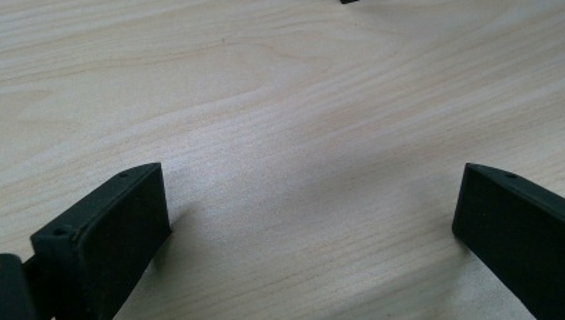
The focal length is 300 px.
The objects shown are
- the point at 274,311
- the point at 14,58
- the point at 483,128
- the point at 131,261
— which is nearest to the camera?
the point at 131,261

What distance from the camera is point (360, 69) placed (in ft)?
0.419

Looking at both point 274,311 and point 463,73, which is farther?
point 463,73

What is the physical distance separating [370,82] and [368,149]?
32 mm

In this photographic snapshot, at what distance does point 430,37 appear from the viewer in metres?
0.135

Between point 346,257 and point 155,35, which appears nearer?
point 346,257

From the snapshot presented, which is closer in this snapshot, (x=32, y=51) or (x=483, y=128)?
(x=483, y=128)

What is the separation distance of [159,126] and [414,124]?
99 millimetres

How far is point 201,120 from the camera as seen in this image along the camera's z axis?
4.64 inches

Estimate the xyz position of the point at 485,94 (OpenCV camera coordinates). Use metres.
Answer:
(0.083, -0.027, 0.121)

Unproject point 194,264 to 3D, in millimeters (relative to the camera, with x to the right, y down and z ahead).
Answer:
(-28, 33, 94)

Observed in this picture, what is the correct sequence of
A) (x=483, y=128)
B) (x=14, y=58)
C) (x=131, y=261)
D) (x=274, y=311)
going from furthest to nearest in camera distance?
(x=14, y=58) → (x=483, y=128) → (x=274, y=311) → (x=131, y=261)

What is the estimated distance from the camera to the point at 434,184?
0.105 metres

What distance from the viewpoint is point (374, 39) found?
0.444 feet

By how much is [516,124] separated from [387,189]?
0.060 m

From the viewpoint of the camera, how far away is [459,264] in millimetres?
93

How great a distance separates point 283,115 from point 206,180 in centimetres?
3.9

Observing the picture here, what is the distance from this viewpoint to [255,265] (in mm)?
94

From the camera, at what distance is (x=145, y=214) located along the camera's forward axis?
7.0 cm

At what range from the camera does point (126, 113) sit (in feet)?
0.394

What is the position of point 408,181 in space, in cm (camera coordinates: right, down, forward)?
(4.4, 0.8, 10.5)

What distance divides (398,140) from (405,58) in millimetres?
42

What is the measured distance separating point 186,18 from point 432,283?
0.150 meters
